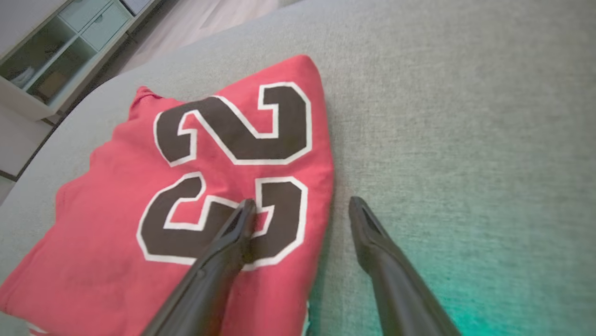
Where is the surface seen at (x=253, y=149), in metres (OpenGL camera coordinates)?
(-0.021, 0.017, -0.104)

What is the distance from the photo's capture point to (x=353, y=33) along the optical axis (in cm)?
16.1

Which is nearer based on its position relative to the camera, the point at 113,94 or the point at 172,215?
the point at 172,215

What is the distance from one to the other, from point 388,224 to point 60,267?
180mm

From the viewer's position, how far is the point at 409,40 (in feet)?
0.446

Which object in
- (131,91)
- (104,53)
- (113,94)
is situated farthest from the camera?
(104,53)

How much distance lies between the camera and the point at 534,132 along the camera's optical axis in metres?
0.087

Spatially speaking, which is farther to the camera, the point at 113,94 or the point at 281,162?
the point at 113,94

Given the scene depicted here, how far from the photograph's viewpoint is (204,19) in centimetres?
155.2

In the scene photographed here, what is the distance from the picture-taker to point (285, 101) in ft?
0.350

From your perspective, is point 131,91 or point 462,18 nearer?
point 462,18

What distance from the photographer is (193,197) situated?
101 millimetres

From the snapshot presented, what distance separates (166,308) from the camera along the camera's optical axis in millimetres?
60

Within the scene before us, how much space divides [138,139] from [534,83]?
0.211 meters

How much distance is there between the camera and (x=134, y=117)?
0.178m

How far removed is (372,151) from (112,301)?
0.144 meters

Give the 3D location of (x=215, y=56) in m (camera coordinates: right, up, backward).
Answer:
(-0.087, 0.136, -0.238)

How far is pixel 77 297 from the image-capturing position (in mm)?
116

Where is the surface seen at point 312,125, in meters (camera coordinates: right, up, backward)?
(0.006, 0.028, -0.107)

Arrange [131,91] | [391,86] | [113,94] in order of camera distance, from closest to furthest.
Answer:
[391,86] < [131,91] < [113,94]

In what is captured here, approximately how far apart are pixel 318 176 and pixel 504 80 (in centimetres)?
9.7

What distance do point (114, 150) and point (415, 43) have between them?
20.7 cm

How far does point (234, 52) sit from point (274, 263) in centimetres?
22.0
